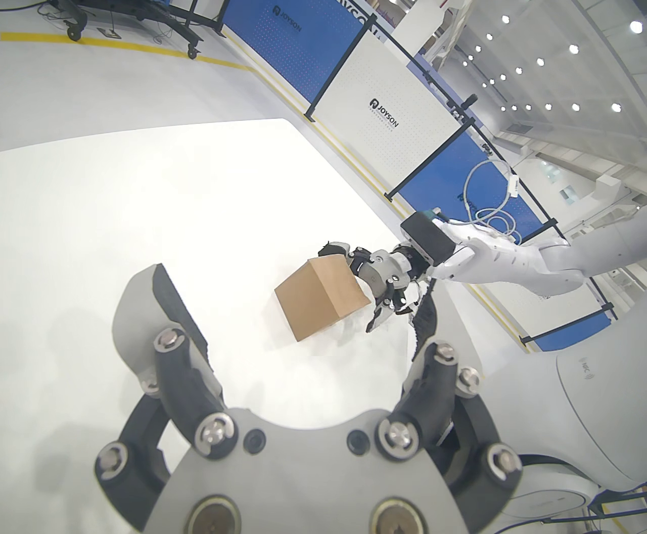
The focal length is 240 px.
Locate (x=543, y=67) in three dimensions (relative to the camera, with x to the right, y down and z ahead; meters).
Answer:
(4.253, -3.705, 3.862)

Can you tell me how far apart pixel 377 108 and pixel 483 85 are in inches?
171.78

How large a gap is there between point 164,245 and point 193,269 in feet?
0.138

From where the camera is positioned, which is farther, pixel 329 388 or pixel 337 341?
pixel 337 341

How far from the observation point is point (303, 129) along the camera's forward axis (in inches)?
104.53

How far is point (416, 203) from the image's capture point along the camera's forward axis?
301.0cm

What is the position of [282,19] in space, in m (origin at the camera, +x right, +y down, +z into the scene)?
(-0.286, -2.708, 2.436)

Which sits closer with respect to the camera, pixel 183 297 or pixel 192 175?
pixel 183 297

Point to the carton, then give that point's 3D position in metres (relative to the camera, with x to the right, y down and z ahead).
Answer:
[324, 299], at (0.017, 0.033, 0.286)

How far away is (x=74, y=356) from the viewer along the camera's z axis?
17.4 cm

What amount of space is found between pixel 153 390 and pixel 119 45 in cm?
247.0

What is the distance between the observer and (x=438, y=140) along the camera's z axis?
2.518 m

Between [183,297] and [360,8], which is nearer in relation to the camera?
[183,297]

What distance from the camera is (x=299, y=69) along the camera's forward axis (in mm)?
2658

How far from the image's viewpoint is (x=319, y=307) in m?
0.293

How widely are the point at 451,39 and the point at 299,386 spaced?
6.619 metres

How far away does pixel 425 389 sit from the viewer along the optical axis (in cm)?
7.0

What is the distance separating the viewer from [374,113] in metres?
2.605
